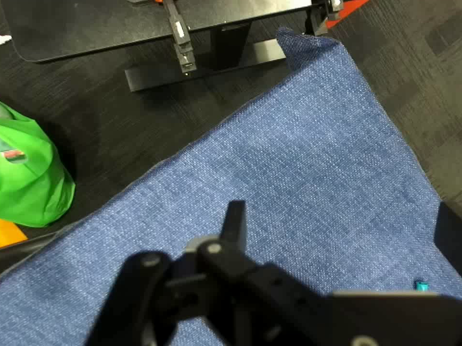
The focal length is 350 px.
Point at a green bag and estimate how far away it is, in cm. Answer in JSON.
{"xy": [16, 177], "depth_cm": 85.8}
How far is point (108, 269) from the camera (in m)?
0.48
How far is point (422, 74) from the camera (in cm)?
132.0
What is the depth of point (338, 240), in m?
0.53
